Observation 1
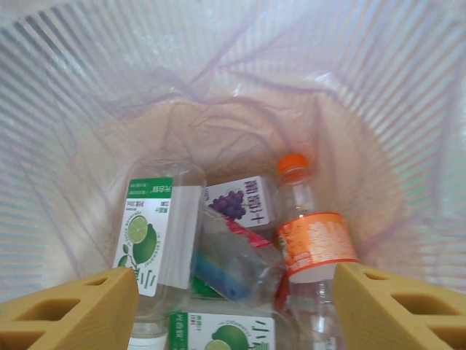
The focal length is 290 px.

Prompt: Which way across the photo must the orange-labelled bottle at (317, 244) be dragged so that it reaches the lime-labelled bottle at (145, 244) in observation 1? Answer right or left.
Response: Left.

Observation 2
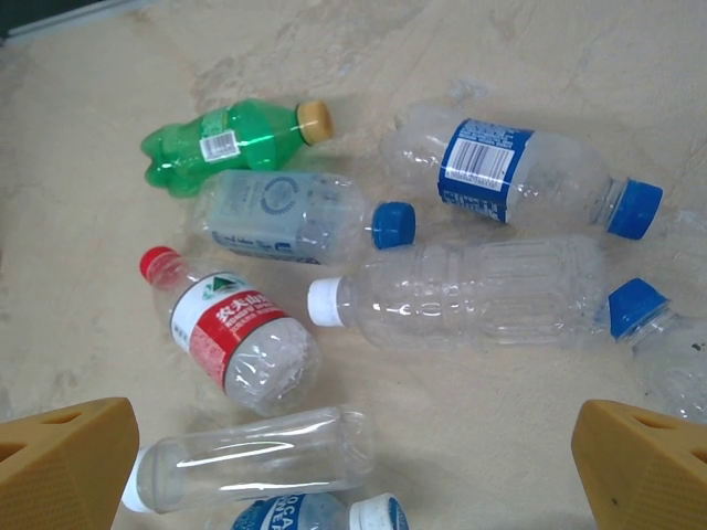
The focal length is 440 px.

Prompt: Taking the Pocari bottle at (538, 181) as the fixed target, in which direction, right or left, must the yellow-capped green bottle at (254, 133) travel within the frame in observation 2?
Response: Right.

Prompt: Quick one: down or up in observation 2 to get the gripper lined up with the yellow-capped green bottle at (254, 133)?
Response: Up.

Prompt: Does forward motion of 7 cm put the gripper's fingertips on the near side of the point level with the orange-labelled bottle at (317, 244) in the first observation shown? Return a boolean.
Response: True

